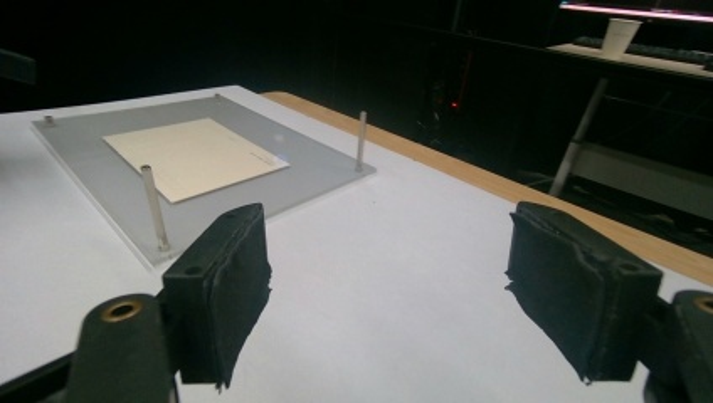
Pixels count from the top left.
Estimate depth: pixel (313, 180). approximately 38.7 cm
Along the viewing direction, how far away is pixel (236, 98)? approximately 59.4 cm
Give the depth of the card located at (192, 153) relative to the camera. approximately 40.8 cm
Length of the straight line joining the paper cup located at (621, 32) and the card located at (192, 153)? approximately 118.5 cm
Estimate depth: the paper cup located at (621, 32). approximately 101.6 cm
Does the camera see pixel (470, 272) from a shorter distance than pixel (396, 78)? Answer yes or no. yes
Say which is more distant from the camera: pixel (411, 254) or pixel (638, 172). pixel (638, 172)
